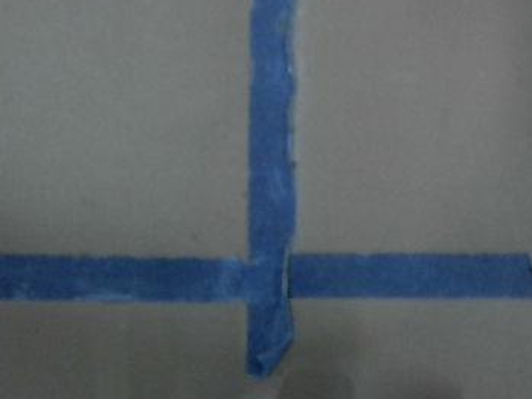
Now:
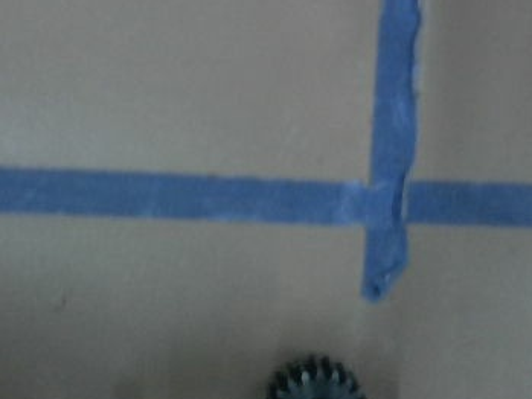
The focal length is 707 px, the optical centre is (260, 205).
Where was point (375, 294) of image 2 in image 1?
[260, 370]
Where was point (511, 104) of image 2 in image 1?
[396, 171]
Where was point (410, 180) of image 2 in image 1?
[291, 254]
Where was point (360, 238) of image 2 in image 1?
[241, 314]
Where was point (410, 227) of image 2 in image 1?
[294, 302]
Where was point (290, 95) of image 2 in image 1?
[159, 171]
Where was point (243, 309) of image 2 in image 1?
[125, 387]
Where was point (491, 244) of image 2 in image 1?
[382, 316]
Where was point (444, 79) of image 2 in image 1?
[322, 148]
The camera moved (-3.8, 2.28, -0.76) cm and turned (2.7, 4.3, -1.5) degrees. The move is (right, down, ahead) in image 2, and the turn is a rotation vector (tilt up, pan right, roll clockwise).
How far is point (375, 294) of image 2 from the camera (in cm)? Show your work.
In image 1: (260, 370)
Lens distortion: small
Corrected for the turn = (260, 370) rotated by (-2.7, -4.3, 1.5) degrees = (202, 405)
Disparity in x = 202 − 375 = -173 px
Pixels from centre = 202 − 260 = -58 px
Depth = (focal length × move right − pixels from centre × move ahead) / disparity = (707 × (-3.8) − (-58) × (-0.76)) / (-173) = (-2686.6 − 44.08) / (-173) = -2730.68 / (-173) = 15.8 cm
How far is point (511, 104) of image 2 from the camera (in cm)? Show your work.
In image 1: (396, 171)
Lens distortion: small
Corrected for the turn = (396, 171) rotated by (-2.7, -4.3, 1.5) degrees = (342, 207)
Disparity in x = 342 − 511 = -169 px
Pixels from centre = 342 − 260 = 82 px
Depth = (focal length × move right − pixels from centre × move ahead) / disparity = (707 × (-3.8) − 82 × (-0.76)) / (-169) = (-2686.6 − (-62.32)) / (-169) = -2624.28 / (-169) = 15.5 cm
